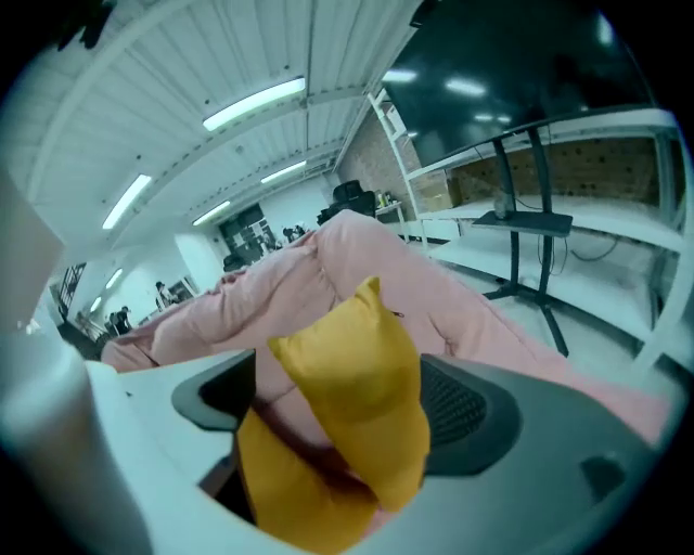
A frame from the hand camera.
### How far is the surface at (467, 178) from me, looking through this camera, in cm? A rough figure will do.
133 cm.

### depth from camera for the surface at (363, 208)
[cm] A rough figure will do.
About 156 cm from the camera.

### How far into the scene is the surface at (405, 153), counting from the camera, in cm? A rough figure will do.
202 cm.

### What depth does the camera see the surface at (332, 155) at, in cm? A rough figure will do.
Approximately 411 cm.

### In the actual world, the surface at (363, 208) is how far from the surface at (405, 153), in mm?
approx 1470 mm

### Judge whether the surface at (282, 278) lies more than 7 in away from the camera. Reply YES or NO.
YES.

